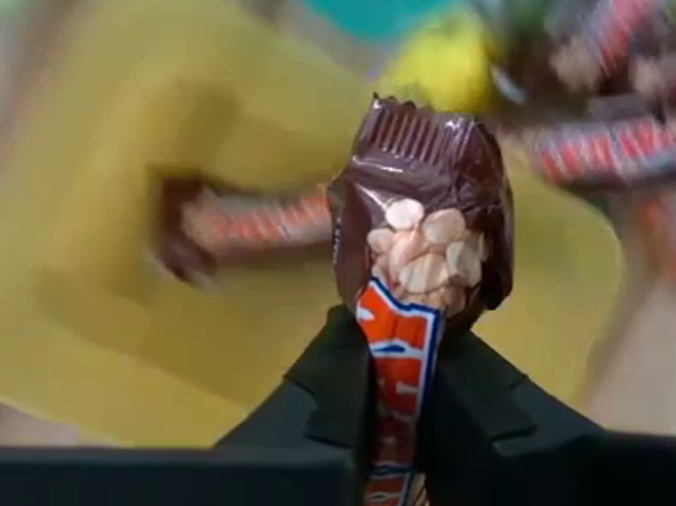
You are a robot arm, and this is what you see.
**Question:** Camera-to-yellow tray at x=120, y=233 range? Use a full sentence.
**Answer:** The estimated depth of the yellow tray at x=120, y=233 from the camera is 0.21 m.

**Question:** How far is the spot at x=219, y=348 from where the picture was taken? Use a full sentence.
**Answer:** The distance from the camera to the spot at x=219, y=348 comes out to 0.21 m.

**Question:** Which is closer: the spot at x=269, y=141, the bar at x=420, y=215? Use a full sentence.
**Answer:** Between the spot at x=269, y=141 and the bar at x=420, y=215, the one more in the foreground is the bar at x=420, y=215.

